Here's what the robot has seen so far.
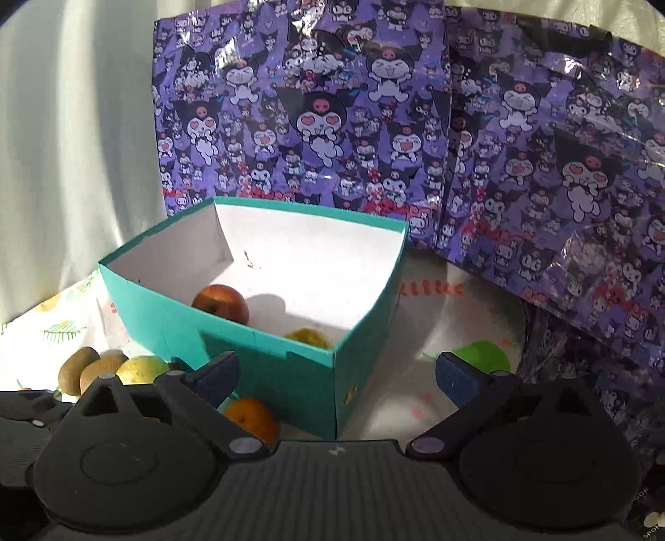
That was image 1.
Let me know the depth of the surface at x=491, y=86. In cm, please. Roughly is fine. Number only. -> 33
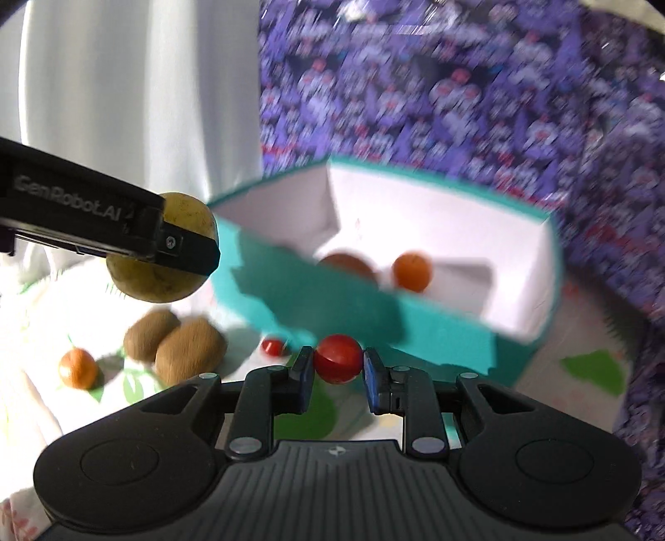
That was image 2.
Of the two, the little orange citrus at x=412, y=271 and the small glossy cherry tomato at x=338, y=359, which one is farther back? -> little orange citrus
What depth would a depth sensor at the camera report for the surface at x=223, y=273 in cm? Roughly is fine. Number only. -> 28
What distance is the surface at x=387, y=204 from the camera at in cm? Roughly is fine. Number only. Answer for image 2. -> 37
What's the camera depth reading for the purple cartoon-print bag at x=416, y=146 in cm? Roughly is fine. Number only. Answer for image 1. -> 38
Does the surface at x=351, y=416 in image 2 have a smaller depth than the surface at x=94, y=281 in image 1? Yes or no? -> Yes
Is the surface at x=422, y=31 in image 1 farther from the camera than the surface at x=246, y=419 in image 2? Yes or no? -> Yes
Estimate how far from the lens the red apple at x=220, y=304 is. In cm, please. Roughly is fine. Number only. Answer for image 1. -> 30
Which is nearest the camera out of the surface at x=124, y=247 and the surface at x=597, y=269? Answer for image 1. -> surface at x=597, y=269
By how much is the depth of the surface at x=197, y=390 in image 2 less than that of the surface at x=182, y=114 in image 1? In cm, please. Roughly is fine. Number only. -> 34
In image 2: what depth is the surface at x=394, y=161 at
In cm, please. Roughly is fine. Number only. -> 42
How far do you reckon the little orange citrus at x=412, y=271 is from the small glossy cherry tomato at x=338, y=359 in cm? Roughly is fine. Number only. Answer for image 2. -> 21
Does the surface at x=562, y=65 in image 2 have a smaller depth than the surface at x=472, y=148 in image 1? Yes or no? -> Yes
